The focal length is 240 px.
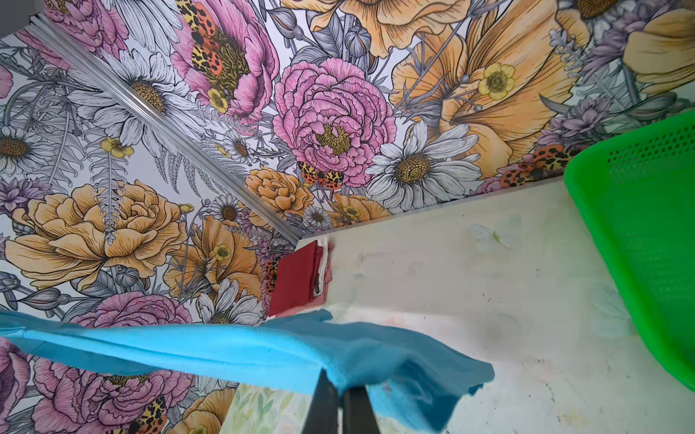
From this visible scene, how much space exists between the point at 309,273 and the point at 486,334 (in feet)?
1.714

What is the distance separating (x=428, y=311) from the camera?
548 mm

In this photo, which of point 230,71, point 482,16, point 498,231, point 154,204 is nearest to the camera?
point 482,16

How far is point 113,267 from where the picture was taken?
66.8cm

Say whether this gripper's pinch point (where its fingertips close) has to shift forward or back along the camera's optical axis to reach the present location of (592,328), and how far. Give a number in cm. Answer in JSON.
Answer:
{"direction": "forward", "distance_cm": 28.0}

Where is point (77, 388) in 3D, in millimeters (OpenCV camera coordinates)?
(-643, 362, 590)

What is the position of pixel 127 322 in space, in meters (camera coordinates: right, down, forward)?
(-0.591, 0.239, 0.674)

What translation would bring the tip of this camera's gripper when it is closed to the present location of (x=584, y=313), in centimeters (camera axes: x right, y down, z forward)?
(39.1, 7.4, 29.3)

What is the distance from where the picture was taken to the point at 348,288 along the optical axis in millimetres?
741

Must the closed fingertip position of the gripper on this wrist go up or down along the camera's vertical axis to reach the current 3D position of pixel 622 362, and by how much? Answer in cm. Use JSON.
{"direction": "down", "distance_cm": 12.1}

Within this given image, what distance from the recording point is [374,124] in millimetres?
591

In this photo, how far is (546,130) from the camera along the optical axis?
484 millimetres

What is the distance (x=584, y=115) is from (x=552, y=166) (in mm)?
116

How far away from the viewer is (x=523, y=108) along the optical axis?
0.468 metres

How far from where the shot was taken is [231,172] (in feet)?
3.015

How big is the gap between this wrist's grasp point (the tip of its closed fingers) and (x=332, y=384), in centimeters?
1.9

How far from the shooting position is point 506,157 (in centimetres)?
55.3

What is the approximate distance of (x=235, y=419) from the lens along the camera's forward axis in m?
0.738

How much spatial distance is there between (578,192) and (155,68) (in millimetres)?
981

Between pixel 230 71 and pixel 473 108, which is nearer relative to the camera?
pixel 473 108

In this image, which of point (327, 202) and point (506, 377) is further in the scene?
point (327, 202)

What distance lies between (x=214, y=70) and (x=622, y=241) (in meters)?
0.899

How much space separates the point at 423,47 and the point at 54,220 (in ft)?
3.001

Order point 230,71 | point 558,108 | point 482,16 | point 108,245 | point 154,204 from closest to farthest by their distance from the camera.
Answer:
point 482,16
point 558,108
point 230,71
point 108,245
point 154,204

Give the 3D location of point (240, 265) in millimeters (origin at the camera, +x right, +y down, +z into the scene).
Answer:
(-386, 129, 936)

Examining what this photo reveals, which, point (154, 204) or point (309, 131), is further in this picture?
point (154, 204)

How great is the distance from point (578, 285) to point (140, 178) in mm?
1089
